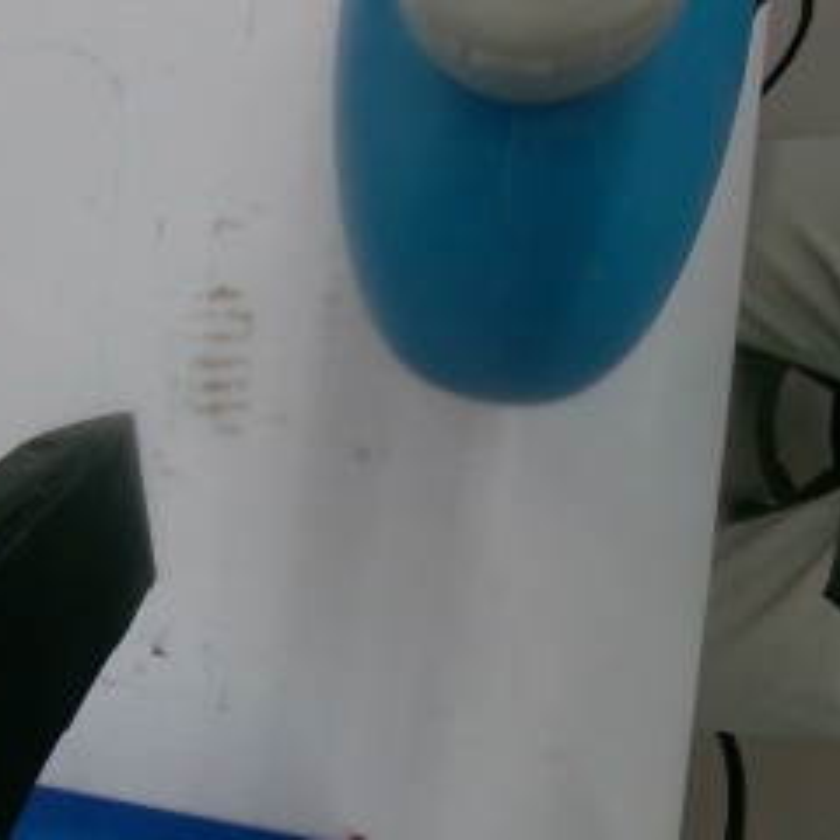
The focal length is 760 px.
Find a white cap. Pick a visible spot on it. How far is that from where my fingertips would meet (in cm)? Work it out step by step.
Where the fingertips would meet: at (478, 471), depth ≈ 11.4 cm
White cap: at (533, 50), depth ≈ 7.2 cm
Ahead = object depth − fingertip depth = 7.2 − 11.4 = -4.2 cm
Right of the fingertips ≈ 0.2 cm
Down from the fingertips ≈ -4.3 cm
Total distance = √(ahead² + right² + down²) = √((-4.2)² + 0.2² + (-4.3)²) = 6.0 cm
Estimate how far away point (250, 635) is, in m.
0.371
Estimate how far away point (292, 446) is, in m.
0.367
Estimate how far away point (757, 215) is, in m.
0.460
